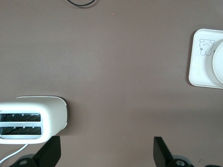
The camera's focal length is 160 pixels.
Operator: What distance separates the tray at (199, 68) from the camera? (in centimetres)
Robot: 60.7 cm or so.
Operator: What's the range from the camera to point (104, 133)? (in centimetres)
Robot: 63.8 cm or so.
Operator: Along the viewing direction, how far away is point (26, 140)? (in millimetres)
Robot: Looks like 498 mm.
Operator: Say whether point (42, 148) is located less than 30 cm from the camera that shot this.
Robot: yep
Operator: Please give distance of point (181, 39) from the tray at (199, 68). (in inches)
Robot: Just about 5.3 in.
